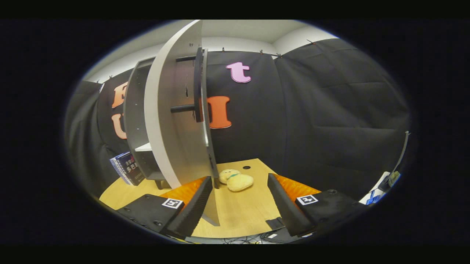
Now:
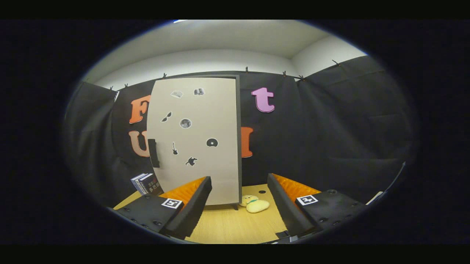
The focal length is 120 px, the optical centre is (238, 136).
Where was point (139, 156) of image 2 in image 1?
[121, 138]
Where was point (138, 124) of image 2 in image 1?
[120, 107]
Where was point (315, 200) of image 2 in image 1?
on the gripper
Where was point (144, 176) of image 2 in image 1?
[122, 154]
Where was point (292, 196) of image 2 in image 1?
on the gripper
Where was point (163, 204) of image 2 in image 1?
on the gripper
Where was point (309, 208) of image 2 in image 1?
on the gripper
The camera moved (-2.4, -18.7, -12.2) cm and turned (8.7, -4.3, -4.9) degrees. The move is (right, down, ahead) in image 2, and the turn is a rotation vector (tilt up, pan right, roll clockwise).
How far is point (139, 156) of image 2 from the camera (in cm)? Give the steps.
In image 1: (121, 138)
Lens distortion: too large to triangulate
Estimated depth ≈ 92.3 cm
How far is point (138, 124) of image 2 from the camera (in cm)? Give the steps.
In image 1: (120, 107)
Lens distortion: too large to triangulate
Estimated depth ≈ 90.3 cm
